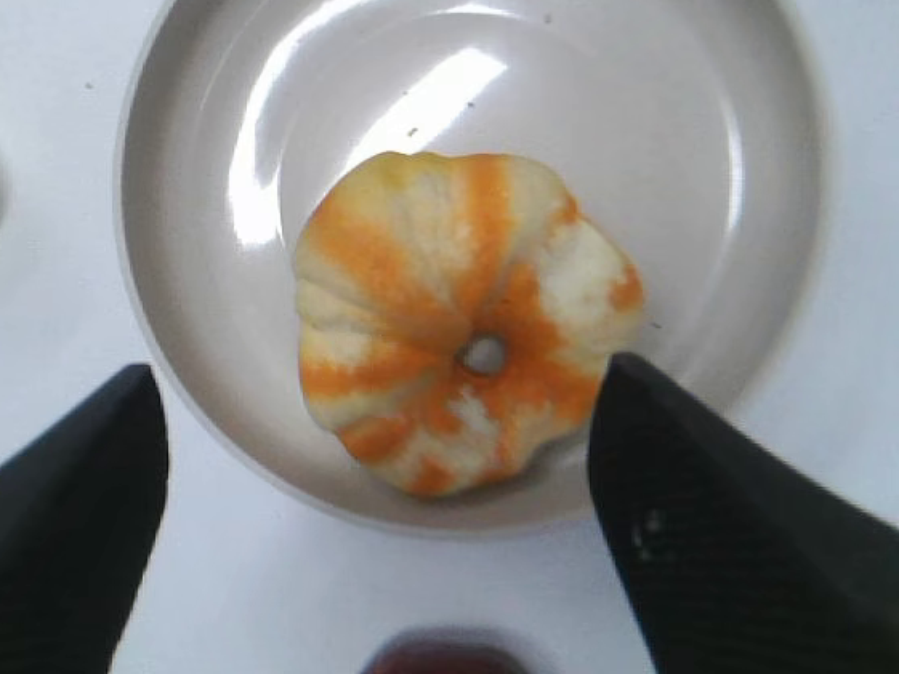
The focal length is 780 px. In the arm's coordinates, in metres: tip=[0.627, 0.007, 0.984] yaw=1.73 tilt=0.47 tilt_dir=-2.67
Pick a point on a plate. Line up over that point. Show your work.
Plate: at (194, 116)
Spot straight below the gripper: (443, 342)
Offset right in the image ≈ -0.087 m
Offset up in the image ≈ 0.081 m
Image right, in the arm's axes = (cos(yaw), sin(yaw)) = (cos(1.73), sin(1.73)) = (-0.159, 0.987)
Image up, in the arm's axes = (-sin(yaw), cos(yaw)) = (-0.987, -0.159)
Move = offset right × image right + offset up × image up = -0.087 × (-0.159, 0.987) + 0.081 × (-0.987, -0.159) = (-0.066, -0.099) m
Goal = tip + move = (0.627, 0.007) + (-0.066, -0.099) = (0.561, -0.092) m
Distance to move = √((-0.066)² + (-0.099)²) = 0.119 m
Lined up before moving (within 0.02 m)? 0.119 ≥ 0.02, so no
